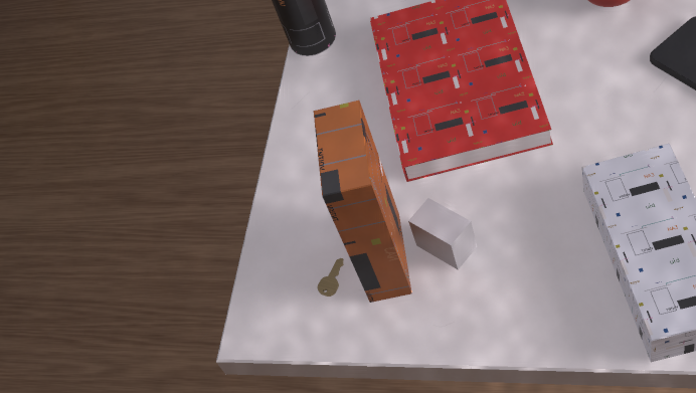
Input: Need the farther of the spot at (693, 53) and the box located at (665, 254) from the camera. Reply in plain English.
Output: Of the spot at (693, 53) and the box located at (665, 254), the one farther from the camera is the spot at (693, 53).
Input: I'm trying to tell which is farther from the camera, the spot at (113, 118) or the book located at (458, 83). Reply in plain English.
Output: Measured from the camera, the farther of the spot at (113, 118) and the book located at (458, 83) is the spot at (113, 118).
Input: Need depth of the spot at (88, 212) from the camera. Reply in plain English.
Output: The camera is separated from the spot at (88, 212) by 203.0cm.
Input: how far between the box located at (665, 254) and the book located at (458, 83)
Reply in plain English.
Output: In the real scene, the box located at (665, 254) and the book located at (458, 83) are separated by 27.9cm, point to point.
Input: need distance the spot at (44, 137) to the spot at (330, 236)
Reply in plain English.
Output: Going straight from the spot at (44, 137) to the spot at (330, 236) covers 144.5cm.
